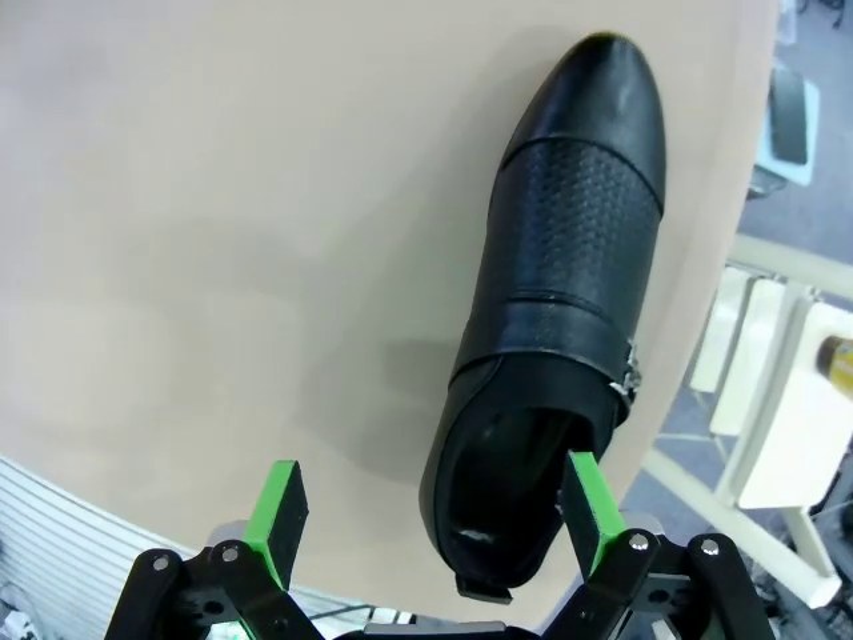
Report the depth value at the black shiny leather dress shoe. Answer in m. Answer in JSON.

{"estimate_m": 0.164}

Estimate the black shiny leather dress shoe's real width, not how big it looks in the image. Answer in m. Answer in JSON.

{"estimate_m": 0.069}

